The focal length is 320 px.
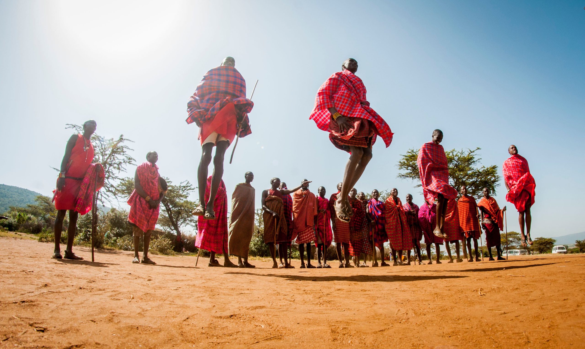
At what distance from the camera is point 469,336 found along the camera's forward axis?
144 cm

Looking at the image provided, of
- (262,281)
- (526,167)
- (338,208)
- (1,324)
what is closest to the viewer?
(1,324)

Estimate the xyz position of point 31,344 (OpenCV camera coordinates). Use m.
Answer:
(-1.01, 0.66, 1.26)

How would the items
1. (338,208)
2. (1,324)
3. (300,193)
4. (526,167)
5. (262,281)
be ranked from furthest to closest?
1. (300,193)
2. (526,167)
3. (338,208)
4. (262,281)
5. (1,324)

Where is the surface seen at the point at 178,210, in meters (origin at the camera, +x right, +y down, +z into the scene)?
(-9.80, 3.12, 27.77)

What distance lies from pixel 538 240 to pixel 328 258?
27.0 m

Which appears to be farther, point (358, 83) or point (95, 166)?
point (95, 166)

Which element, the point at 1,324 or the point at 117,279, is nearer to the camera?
the point at 1,324

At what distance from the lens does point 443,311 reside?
70.5 inches

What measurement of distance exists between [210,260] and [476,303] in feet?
19.5

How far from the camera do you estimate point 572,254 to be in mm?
11203

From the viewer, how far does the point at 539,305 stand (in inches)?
72.3

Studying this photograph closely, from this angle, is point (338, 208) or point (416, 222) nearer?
point (338, 208)

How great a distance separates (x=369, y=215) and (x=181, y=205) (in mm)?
21639

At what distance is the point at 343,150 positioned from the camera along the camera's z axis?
417cm

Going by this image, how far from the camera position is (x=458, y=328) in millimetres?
1524

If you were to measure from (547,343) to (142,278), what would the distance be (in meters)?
2.82

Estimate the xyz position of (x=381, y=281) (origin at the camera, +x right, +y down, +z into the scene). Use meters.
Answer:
(0.85, 1.02, 3.10)

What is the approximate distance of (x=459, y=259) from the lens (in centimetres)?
891

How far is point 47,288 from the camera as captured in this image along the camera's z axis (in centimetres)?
204

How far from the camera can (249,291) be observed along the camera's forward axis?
7.98 ft

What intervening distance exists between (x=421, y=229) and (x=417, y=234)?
275 millimetres

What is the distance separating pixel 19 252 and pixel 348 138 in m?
5.69
